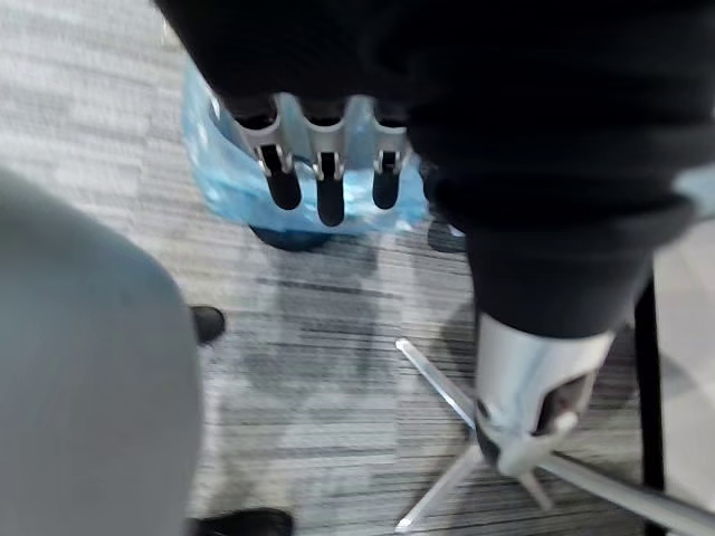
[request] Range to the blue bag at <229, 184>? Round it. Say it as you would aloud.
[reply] twenty-five centimetres
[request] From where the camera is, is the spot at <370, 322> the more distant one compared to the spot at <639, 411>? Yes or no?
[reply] no
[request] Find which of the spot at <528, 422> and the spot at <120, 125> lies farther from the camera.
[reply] the spot at <120, 125>
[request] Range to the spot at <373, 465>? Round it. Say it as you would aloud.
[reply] fifty-seven centimetres
